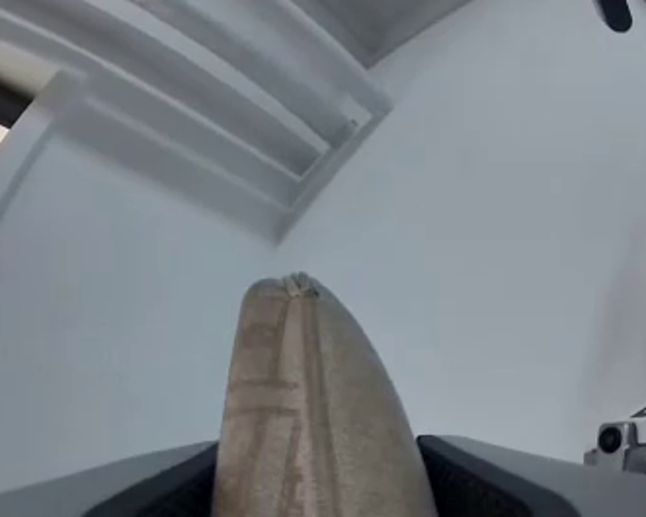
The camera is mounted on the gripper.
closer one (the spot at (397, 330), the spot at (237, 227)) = spot at (397, 330)
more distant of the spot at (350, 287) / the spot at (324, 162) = spot at (324, 162)
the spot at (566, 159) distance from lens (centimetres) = 43.2
